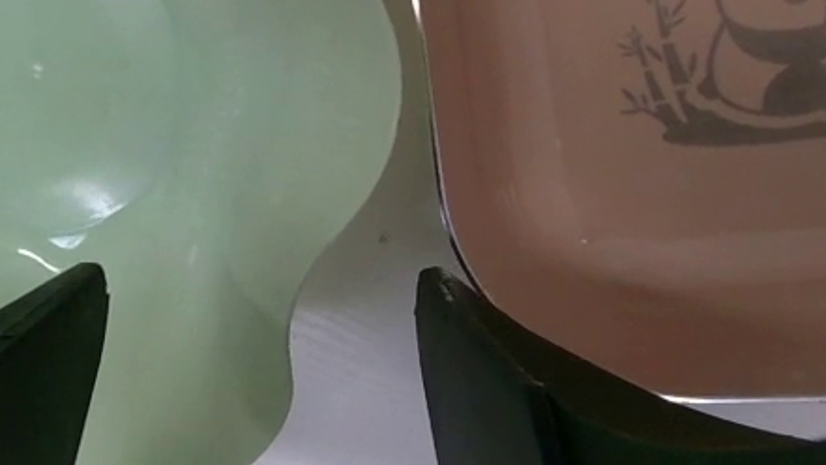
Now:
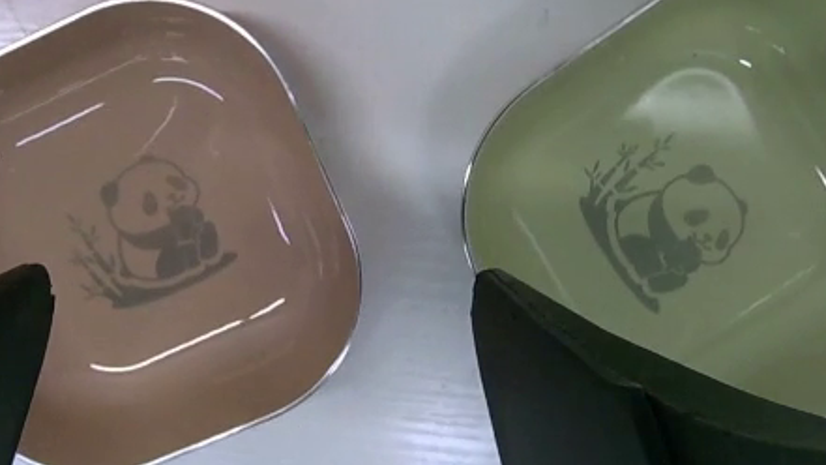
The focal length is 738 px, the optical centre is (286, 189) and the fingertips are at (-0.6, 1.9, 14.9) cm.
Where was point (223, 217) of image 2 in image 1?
out of view
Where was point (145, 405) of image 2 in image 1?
[664, 304]
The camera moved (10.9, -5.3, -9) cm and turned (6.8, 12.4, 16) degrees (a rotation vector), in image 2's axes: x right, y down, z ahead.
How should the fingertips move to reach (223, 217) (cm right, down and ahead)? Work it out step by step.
Same point in image 1: out of view, so can't triangulate
Estimated depth ≈ 26.6 cm
Right of the camera = (x − centre x) × depth ÷ focal length = (223 − 286) × 26.6 ÷ 738 = -2.3 cm
Down from the camera = (y − centre y) × depth ÷ focal length = (217 − 189) × 26.6 ÷ 738 = 1.0 cm
Offset = (right, down, depth) − fingertips = (-2.3, 1.0, 26.6) − (-0.6, 1.9, 14.9) = (-1.7, -0.9, 11.7) cm
If I closed now, would that point be between the fingertips? no
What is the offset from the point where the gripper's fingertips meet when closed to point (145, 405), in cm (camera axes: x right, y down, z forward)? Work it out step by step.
Same point in image 1: (664, 304)
Lens distortion: small
Corrected for the turn = (664, 304) rotated by (-6.8, -12.4, -16) degrees = (513, 300)
Parallax in x = 513 − 145 = 368 px
Pixels from centre = 513 − 286 = 227 px
Depth = (focal length × move right − pixels from centre × move ahead) ÷ parallax = (738 × 10.9 − 227 × (-9)) ÷ 368 = (8044.2 − (-2043)) ÷ 368 = 10087.2 ÷ 368 = 27.4 cm
Right of the camera = (x − centre x) × depth ÷ focal length = (145 − 286) × 27.4 ÷ 738 = -5.2 cm
Down from the camera = (y − centre y) × depth ÷ focal length = (405 − 189) × 27.4 ÷ 738 = 8.0 cm
Offset = (right, down, depth) − fingertips = (-5.2, 8.0, 27.4) − (-0.6, 1.9, 14.9) = (-4.6, 6.1, 12.5) cm
If I closed now, would that point be between the fingertips? no
